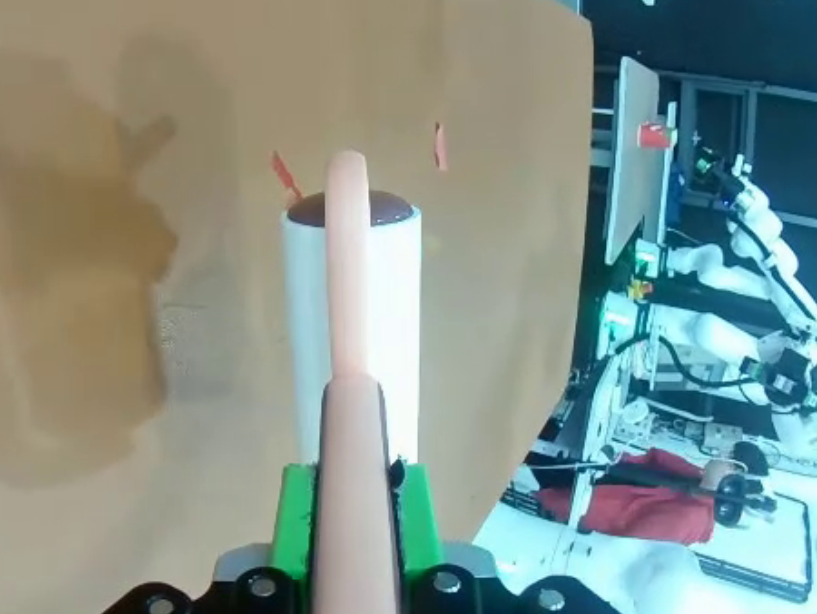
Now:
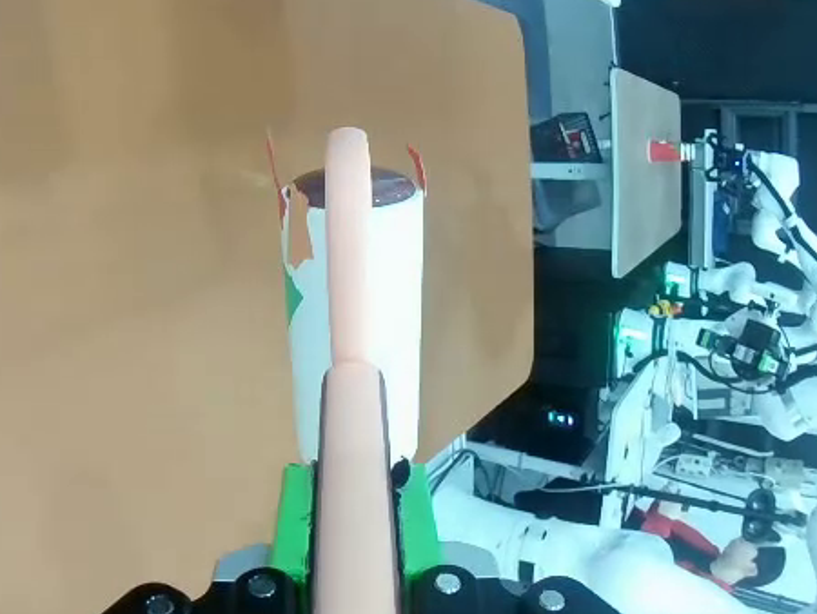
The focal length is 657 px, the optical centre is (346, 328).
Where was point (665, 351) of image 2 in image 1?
[647, 335]
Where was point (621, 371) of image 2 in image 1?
[603, 353]
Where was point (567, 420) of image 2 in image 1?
hidden
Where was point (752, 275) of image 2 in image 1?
[720, 258]
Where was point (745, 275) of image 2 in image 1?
[713, 258]
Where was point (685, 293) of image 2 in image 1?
[653, 271]
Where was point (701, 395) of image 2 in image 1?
[660, 368]
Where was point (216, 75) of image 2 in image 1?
[415, 122]
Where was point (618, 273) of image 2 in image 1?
[610, 259]
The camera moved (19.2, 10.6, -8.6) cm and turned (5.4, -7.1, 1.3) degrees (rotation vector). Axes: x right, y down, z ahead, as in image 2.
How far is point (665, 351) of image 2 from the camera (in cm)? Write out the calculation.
Match in image 1: (647, 335)
Lens distortion: too large to triangulate
Depth by eye: about 183.3 cm
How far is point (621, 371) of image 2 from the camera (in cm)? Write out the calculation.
Match in image 1: (603, 353)
Lens distortion: too large to triangulate
Depth by eye: about 191.5 cm
